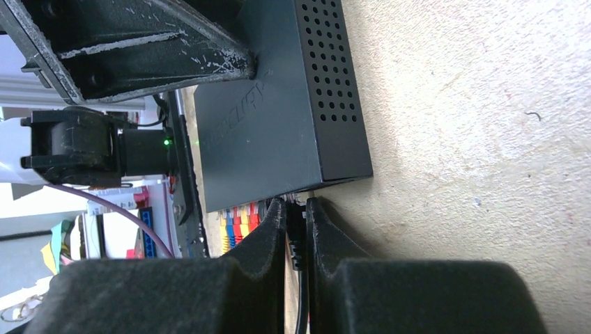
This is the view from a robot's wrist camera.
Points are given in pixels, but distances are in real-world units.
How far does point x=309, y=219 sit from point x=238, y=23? ~118 mm
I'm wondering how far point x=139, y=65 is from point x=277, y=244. ~112 mm
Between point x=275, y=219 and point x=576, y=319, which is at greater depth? Point x=275, y=219
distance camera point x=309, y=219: ~113 mm
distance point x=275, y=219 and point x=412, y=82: ~67 mm
